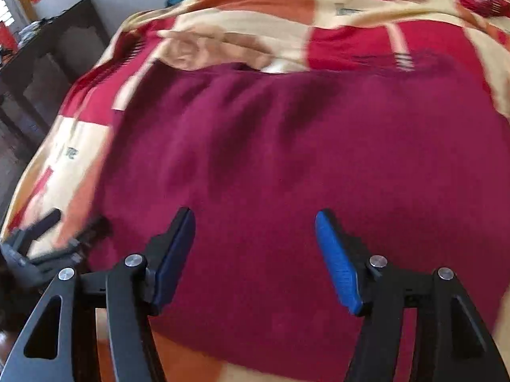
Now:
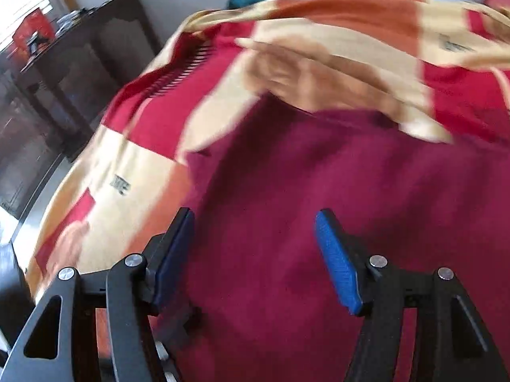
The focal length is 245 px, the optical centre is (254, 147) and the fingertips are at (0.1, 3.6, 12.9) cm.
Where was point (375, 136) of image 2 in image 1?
[227, 76]
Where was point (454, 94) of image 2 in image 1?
[338, 48]
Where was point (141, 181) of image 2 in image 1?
[86, 145]
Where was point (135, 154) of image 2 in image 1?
[81, 130]
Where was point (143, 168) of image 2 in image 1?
[87, 136]
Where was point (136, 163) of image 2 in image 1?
[82, 135]
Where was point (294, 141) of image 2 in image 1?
[174, 92]
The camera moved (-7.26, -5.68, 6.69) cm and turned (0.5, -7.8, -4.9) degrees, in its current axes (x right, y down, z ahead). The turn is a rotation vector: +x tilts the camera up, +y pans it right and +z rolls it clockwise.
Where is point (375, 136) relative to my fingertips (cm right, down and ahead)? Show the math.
Same point in image 1: (227, 76)
Lens distortion: too large to triangulate
Depth ≈ 16.6 cm
Right of the camera ≈ 8.9 cm
Down from the camera ≈ -0.8 cm
From the fingertips = (right, down, depth) - fingertips = (8.9, -0.8, 16.6) - (0.1, 3.6, 12.9) = (8.8, -4.4, 3.7) cm
Between the fingers? no
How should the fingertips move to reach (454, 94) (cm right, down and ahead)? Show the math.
Same point in image 1: (338, 48)
Lens distortion: too large to triangulate
Depth ≈ 21.2 cm
Right of the camera ≈ 23.5 cm
Down from the camera ≈ -6.2 cm
From the fingertips = (right, down, depth) - fingertips = (23.5, -6.2, 21.2) - (0.1, 3.6, 12.9) = (23.4, -9.8, 8.3) cm
Between the fingers? no
